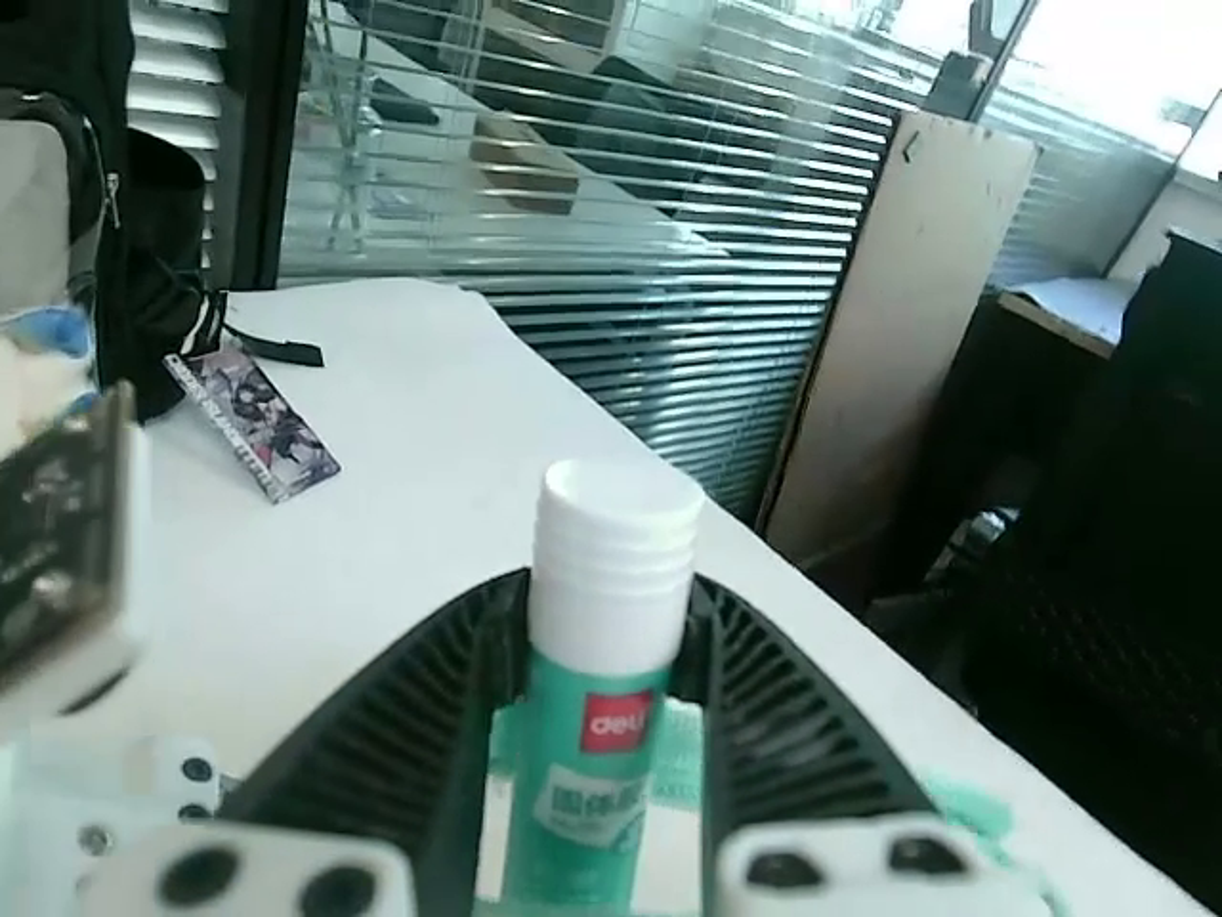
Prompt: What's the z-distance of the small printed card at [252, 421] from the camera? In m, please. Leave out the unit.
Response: 0.478

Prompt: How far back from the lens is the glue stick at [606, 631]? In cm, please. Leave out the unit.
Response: 12.1

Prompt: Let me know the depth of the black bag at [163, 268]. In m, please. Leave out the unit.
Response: 0.434

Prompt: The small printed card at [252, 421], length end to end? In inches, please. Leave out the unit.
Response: 3.6

